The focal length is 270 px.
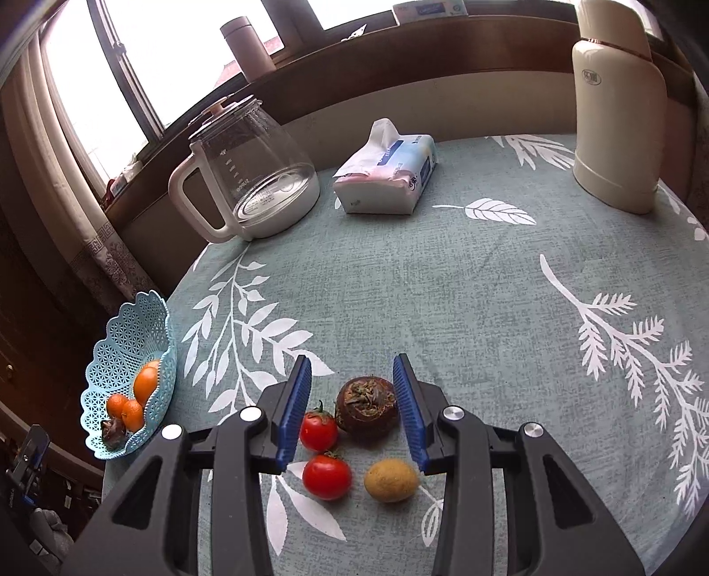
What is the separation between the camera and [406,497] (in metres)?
0.115

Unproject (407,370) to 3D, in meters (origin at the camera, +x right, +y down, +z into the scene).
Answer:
(0.022, 0.032, 0.106)

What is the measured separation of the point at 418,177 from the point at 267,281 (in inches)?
8.11

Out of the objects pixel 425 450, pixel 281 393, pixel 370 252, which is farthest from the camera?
pixel 370 252

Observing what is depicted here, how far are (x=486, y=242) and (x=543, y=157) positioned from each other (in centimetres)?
21.0

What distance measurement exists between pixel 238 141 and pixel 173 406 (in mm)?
330

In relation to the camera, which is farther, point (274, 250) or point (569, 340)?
point (274, 250)

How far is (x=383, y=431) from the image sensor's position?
154 millimetres

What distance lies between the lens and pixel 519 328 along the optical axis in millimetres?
163

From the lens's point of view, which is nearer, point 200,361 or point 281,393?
point 281,393

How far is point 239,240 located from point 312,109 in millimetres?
288

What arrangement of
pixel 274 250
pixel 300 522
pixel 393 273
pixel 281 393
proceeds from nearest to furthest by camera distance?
pixel 281 393 → pixel 300 522 → pixel 393 273 → pixel 274 250

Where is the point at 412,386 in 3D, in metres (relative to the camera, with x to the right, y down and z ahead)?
(0.022, 0.034, 0.094)

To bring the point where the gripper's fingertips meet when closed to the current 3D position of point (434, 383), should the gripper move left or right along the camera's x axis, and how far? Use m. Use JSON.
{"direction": "right", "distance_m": 0.052}

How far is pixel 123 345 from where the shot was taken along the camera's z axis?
0.282 meters

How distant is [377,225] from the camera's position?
0.293 metres

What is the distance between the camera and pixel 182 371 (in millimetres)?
254

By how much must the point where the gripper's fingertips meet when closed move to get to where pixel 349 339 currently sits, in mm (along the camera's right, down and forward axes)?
(-3, 0, 81)

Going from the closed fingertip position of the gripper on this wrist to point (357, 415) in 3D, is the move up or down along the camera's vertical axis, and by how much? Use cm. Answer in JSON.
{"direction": "down", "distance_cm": 3.6}

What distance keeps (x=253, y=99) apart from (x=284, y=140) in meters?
0.076

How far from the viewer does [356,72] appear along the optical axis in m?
0.369

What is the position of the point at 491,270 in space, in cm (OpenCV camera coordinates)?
(11.1, -1.8, 20.0)

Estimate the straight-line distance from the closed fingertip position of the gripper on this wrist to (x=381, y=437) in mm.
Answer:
64

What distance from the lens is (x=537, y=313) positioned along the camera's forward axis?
0.534 feet

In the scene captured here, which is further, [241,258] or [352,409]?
[241,258]

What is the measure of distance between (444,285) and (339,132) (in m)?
0.406

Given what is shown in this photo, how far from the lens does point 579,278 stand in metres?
0.160
